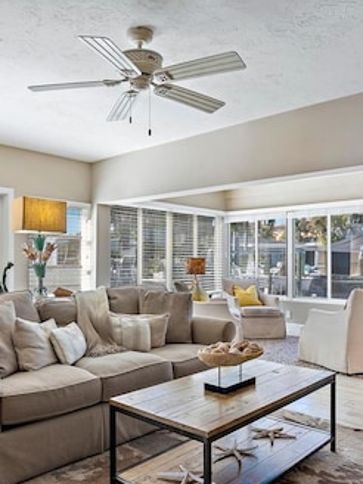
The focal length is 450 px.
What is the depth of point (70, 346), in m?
3.18
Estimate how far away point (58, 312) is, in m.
3.53
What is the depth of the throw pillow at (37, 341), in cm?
299.8
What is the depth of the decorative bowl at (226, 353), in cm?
248.9
